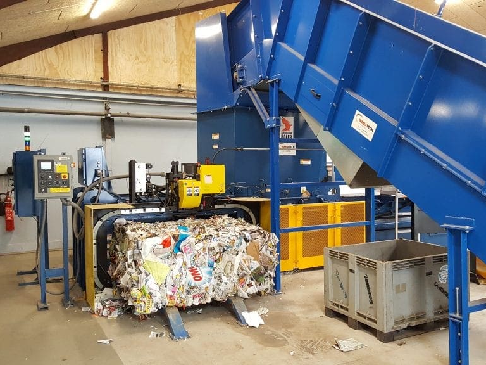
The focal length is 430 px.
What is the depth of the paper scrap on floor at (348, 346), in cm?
357.8
